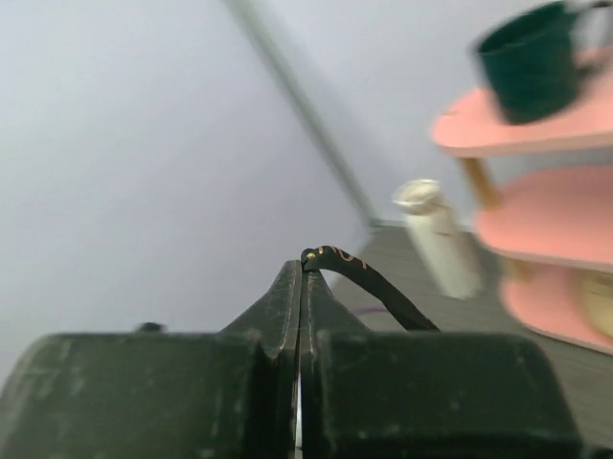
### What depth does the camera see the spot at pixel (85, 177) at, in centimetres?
70.1 centimetres

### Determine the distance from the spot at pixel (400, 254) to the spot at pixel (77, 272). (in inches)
27.2 inches

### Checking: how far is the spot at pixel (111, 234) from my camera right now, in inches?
28.9 inches

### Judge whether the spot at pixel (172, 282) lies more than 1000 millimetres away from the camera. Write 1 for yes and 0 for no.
0

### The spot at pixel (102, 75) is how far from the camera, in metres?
0.702 metres

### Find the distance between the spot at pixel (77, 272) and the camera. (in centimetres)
70.6 centimetres

